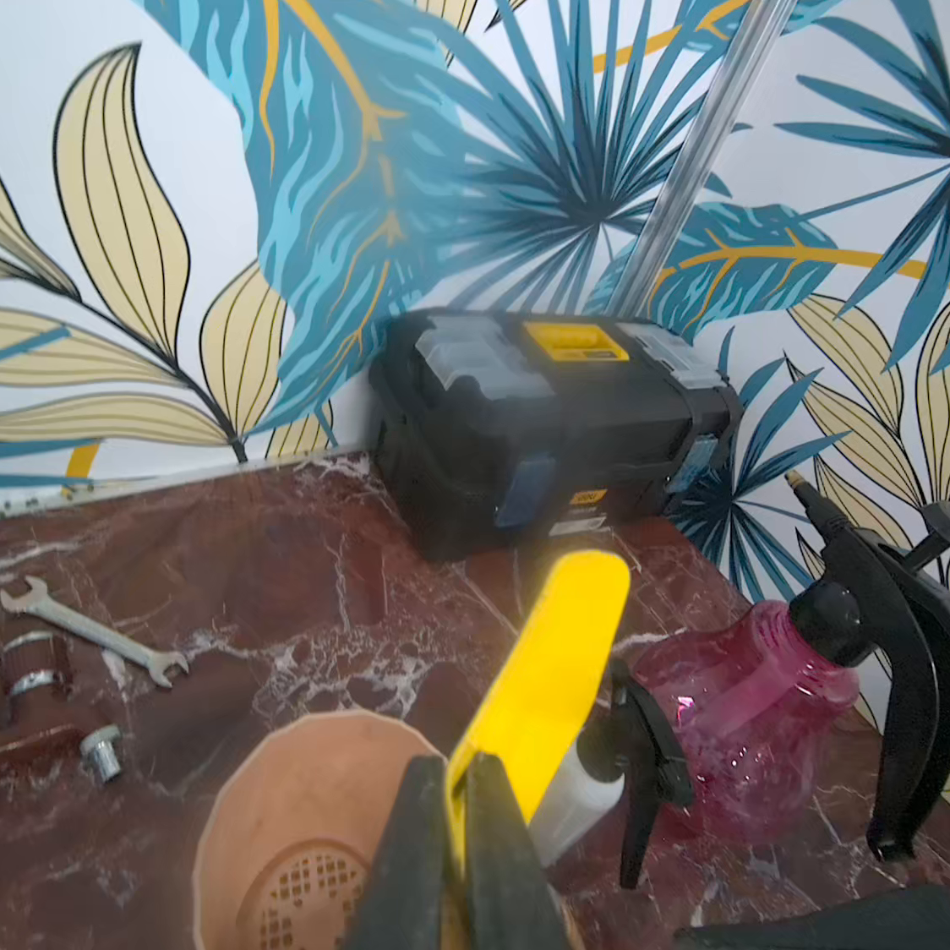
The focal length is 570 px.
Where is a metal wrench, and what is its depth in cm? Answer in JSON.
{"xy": [38, 603], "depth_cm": 42.8}
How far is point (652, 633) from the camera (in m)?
0.61
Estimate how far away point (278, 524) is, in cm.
56.1
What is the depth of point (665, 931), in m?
0.40
